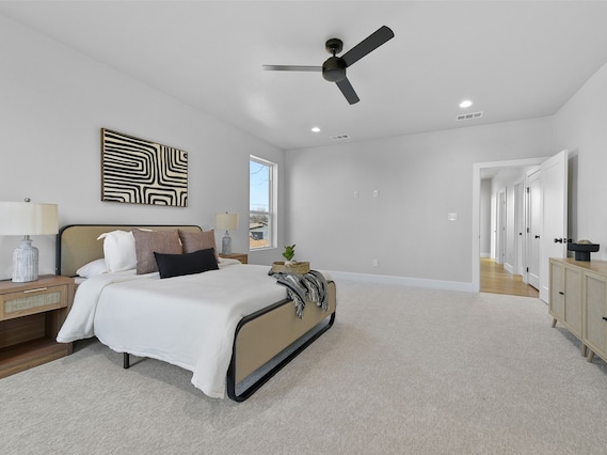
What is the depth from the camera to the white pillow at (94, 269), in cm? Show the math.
Edges: (75, 275), (107, 265)
Physical span across the view ~ 29.7 cm
Span in pixels = sqrt((107 - 75)**2 + (275 - 265)**2) = 34 px
Focal length ~ 280 px
Depth = focal length * physical span / span in pixels = 280 * 29.7 / 34 = 244.6 cm
